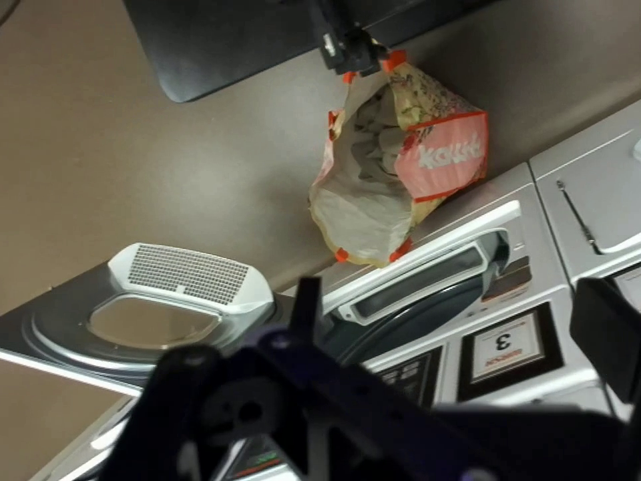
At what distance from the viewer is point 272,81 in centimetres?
162.1

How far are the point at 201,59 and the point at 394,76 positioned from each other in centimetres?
70.5

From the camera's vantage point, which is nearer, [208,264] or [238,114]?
[208,264]

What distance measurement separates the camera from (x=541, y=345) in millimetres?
515

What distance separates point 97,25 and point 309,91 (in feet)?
2.603

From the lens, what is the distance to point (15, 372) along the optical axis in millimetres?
2559

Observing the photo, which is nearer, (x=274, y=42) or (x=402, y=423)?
(x=402, y=423)

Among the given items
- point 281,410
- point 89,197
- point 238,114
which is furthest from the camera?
point 89,197

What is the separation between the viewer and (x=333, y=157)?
142.8 cm

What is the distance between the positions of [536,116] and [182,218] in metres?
1.301

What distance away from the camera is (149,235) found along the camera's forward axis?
6.560ft

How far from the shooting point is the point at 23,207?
2154 millimetres

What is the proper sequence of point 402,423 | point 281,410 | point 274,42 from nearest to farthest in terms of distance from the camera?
1. point 402,423
2. point 281,410
3. point 274,42

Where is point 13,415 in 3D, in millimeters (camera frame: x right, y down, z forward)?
(-1598, 915, 2685)

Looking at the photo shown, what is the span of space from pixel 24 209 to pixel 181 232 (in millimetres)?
736

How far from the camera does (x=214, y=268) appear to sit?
137.1 centimetres

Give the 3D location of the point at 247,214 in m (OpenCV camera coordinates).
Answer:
(-0.266, -0.097, 1.826)

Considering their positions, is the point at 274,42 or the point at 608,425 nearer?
the point at 608,425

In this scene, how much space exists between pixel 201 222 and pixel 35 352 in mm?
850

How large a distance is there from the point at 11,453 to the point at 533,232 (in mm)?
3082

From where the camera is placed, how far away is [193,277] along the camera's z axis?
4.467 ft

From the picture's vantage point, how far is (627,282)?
0.524m

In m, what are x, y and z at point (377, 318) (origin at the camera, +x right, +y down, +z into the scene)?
(0.164, 0.224, 1.390)
